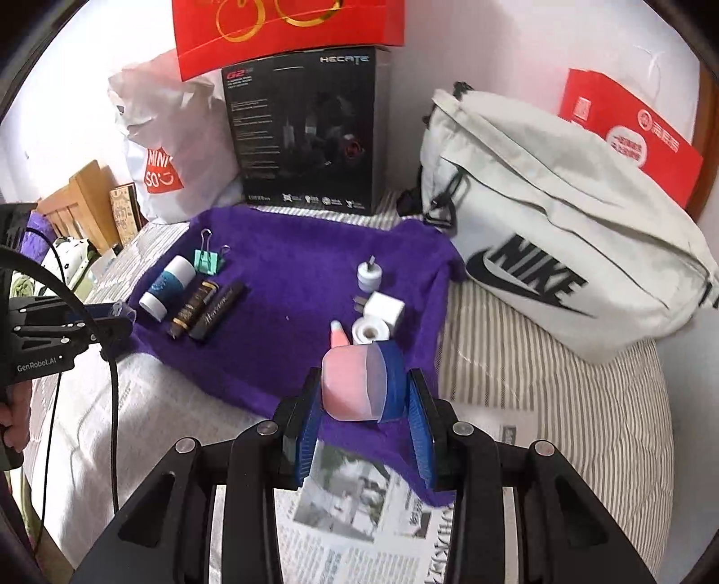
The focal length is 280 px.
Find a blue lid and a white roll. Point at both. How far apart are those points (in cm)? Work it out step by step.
Blue lid: at (395, 404), depth ~ 10.7 cm
White roll: at (368, 329), depth ~ 22.1 cm
Gap in the image plane ~ 2.3 cm
Depth gap = 22.1 - 10.7 = 11.4 cm
Distance = sqrt(gap in the image plane**2 + depth gap**2) = sqrt(2.3**2 + 11.4**2) = 11.6 cm
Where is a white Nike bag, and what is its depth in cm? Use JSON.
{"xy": [550, 219], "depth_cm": 19.5}
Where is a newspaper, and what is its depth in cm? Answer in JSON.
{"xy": [355, 524], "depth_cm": 15.2}
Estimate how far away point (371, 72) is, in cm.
22.1
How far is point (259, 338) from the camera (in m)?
0.245
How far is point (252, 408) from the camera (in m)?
0.186
